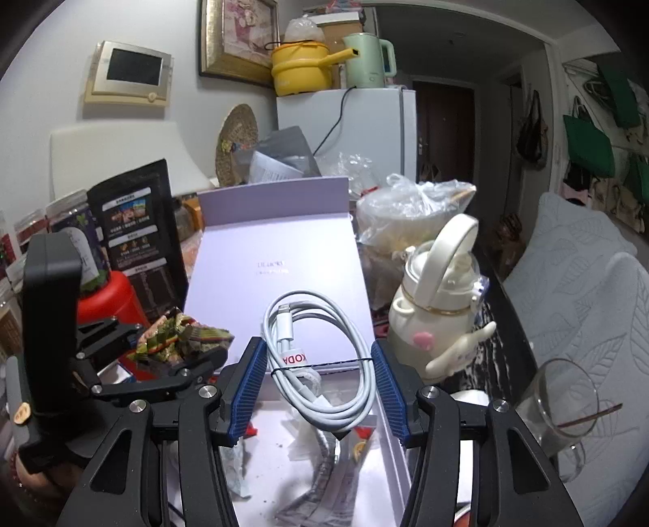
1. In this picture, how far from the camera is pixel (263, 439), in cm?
21.9 centimeters
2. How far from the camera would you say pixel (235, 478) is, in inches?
6.1 inches
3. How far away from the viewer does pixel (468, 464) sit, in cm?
15.1 centimeters
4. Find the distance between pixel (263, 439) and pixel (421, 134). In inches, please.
148.7 inches
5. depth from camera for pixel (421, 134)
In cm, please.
290.6 centimeters
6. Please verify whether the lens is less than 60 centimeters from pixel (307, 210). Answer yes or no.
yes
